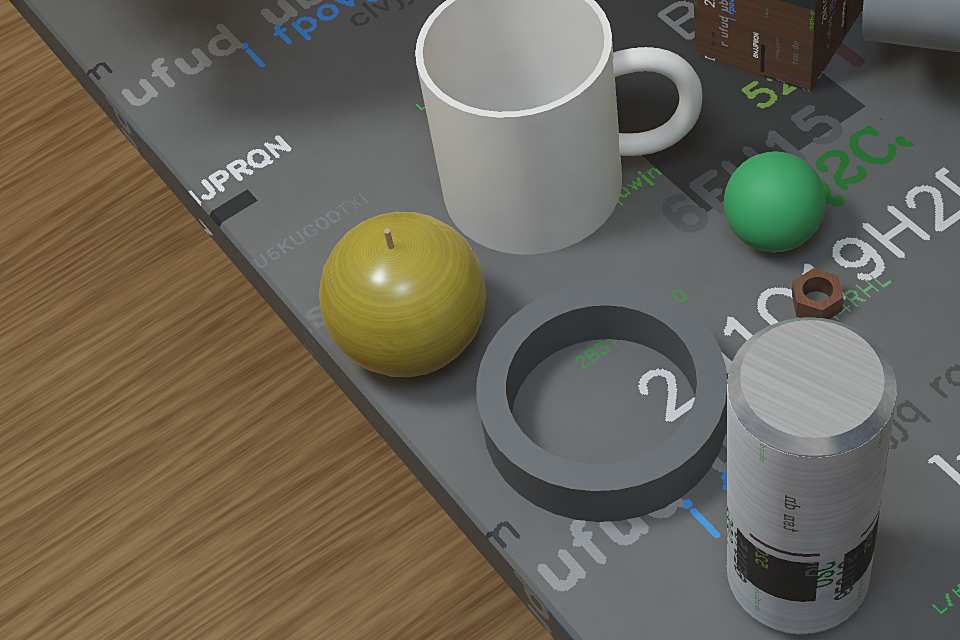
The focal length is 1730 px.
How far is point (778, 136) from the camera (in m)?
0.785
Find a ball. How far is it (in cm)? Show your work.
Location: (774, 201)
Endpoints: (724, 201), (825, 201)
Span in the image = 825 - 724 = 101 px
Actual span ~ 4.2 cm
Distance = focal length * actual span / span in the image = 1730 * 4.2 / 101 = 71.9 cm
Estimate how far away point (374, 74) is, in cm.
83.7
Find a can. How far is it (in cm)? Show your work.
Location: (805, 471)
Endpoints: (727, 476), (884, 476)
Span in the image = 884 - 727 = 157 px
Actual span ~ 5.1 cm
Distance = focal length * actual span / span in the image = 1730 * 5.1 / 157 = 56.2 cm
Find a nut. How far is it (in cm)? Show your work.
Location: (817, 284)
Endpoints: (792, 293), (842, 293)
Span in the image = 842 - 792 = 50 px
Actual span ~ 2.0 cm
Distance = focal length * actual span / span in the image = 1730 * 2.0 / 50 = 69.2 cm
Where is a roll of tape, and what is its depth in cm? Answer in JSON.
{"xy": [600, 321], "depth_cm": 71.9}
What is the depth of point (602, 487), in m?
0.660
